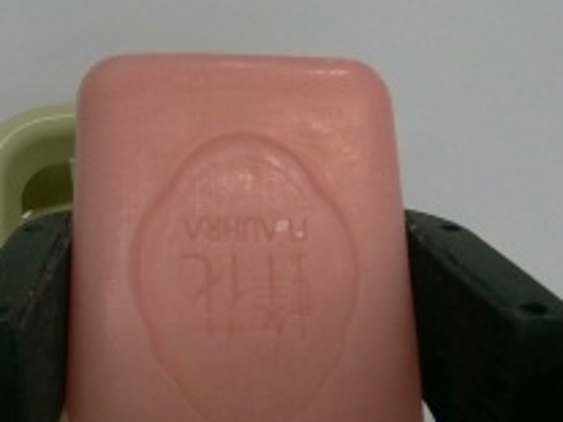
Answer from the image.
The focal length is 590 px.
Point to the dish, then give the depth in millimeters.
(x=20, y=172), 136 millimeters
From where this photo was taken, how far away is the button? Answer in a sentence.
I can't spot any button.
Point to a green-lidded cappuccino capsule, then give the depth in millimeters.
I'd need a view that shows the green-lidded cappuccino capsule, and this one doesn't.
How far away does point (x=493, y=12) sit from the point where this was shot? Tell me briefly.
Close to 225 millimeters.
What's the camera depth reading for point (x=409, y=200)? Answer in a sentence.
Point (x=409, y=200) sits about 186 millimeters away.
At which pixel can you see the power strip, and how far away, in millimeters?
This image doesn't seem to have a power strip in it.
